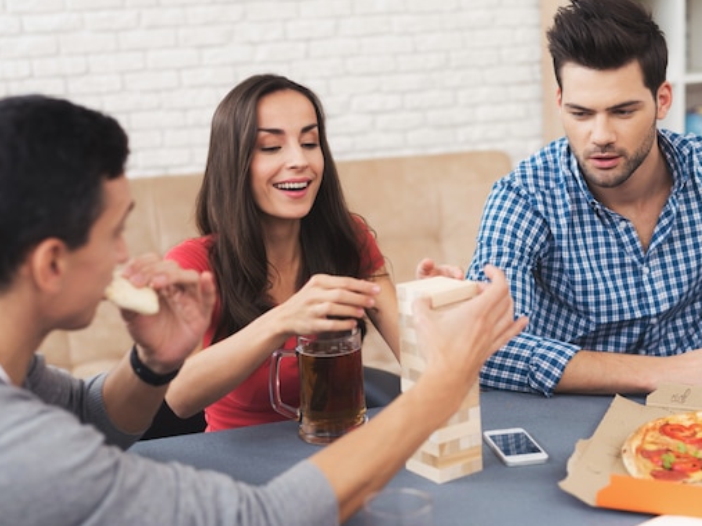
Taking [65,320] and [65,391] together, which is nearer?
[65,320]

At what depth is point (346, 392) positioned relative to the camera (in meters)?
1.67

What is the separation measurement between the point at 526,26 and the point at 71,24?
1824 mm

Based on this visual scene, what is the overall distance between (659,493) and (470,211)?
255cm

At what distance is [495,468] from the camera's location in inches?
60.4

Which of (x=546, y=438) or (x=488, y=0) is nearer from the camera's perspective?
(x=546, y=438)

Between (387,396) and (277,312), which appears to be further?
(387,396)

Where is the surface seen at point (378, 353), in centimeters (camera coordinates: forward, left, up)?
(370, -10, -33)

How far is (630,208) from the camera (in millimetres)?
2331

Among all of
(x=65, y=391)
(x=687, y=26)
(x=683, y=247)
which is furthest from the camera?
(x=687, y=26)

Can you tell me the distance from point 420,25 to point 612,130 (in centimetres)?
201

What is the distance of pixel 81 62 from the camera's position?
3808 mm

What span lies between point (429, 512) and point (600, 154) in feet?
4.19

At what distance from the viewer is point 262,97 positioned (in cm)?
218

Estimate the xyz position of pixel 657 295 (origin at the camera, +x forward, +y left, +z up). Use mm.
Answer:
(2293, -691, -73)

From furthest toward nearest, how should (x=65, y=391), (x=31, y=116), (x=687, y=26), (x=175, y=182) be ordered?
(x=687, y=26), (x=175, y=182), (x=65, y=391), (x=31, y=116)

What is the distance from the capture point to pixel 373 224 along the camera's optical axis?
374 cm

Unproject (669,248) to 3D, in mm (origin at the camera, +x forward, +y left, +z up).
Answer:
(2302, -722, 33)

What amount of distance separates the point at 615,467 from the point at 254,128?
109cm

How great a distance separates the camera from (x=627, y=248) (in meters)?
2.29

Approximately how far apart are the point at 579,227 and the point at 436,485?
98cm

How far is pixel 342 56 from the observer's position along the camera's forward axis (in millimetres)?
4032

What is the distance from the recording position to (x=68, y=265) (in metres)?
1.21
